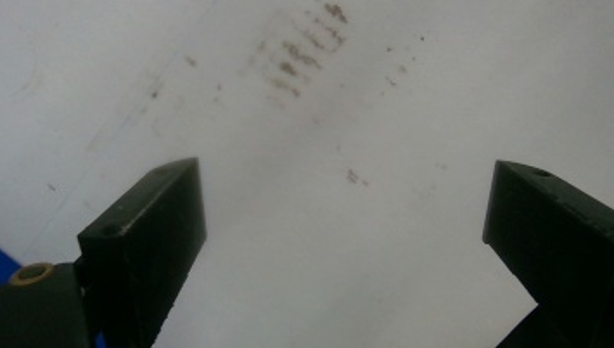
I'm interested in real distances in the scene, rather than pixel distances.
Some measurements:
How far would I have to move to get from the spot at pixel (275, 248) to the spot at pixel (573, 123) in a straight line? 21.3 centimetres
What distance is the spot at pixel (573, 123) from the camera at? 24.2 centimetres
How far does the camera sit from the spot at pixel (377, 156)? 24.7 centimetres
